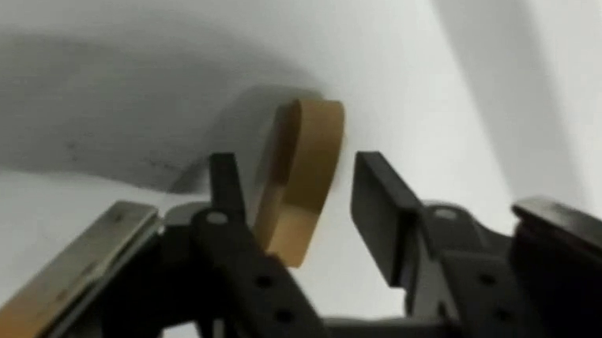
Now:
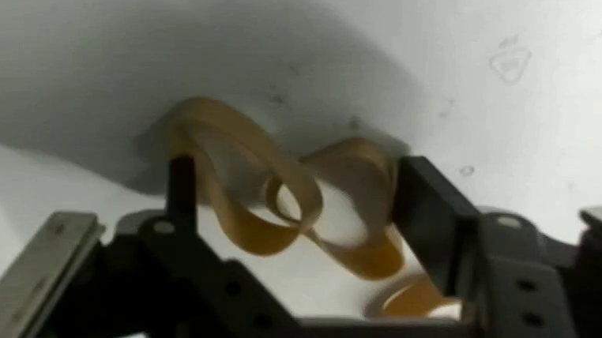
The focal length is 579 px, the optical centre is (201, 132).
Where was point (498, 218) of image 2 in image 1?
on the gripper
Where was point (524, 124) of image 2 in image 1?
hidden
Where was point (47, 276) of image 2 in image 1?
on the gripper
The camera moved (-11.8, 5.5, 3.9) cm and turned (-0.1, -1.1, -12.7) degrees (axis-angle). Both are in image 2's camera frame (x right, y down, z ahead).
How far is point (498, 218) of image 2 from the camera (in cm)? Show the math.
Match in image 1: it moves with the camera, so can't triangulate
Depth ≈ 12.1 cm
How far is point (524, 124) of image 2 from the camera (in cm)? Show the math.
Match in image 1: hidden, so can't triangulate
Depth ≈ 16.3 cm
